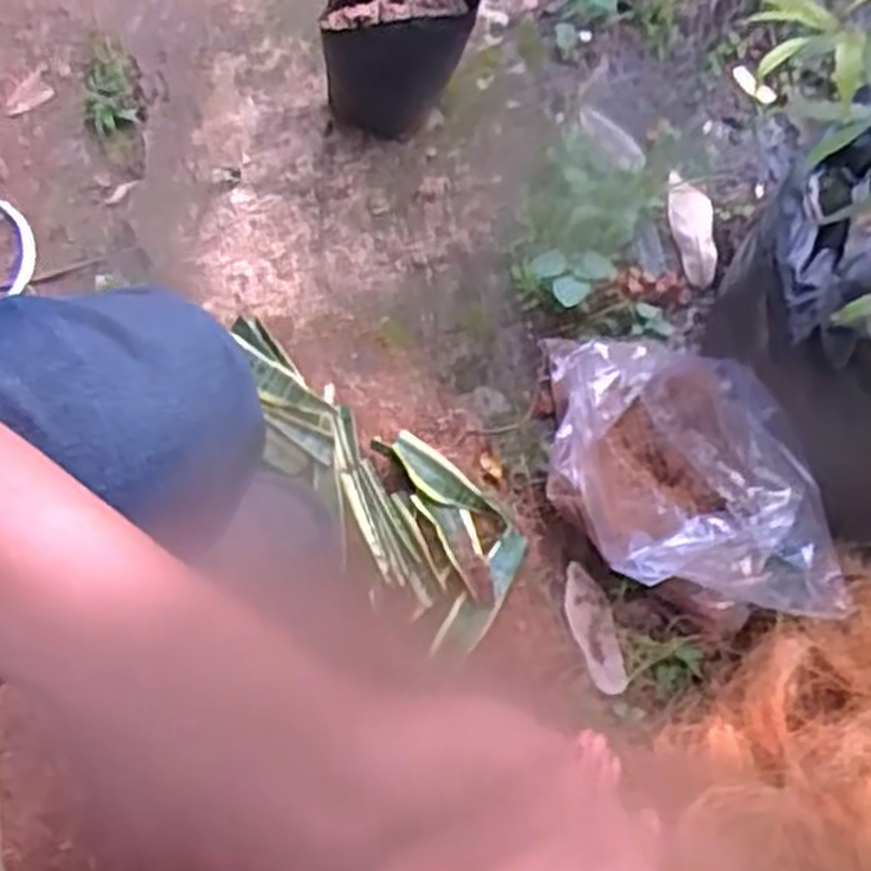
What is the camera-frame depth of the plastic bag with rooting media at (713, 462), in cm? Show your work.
Edges: (547, 492), (820, 492)
Physical size parallel to the image plane ≈ 24.5 cm
Size in the image = 820 − 547 = 273 px
Focal length ≈ 950 px
Depth = focal length × physical size / size in the image = 950 × 24.5 / 273 = 85.3 cm
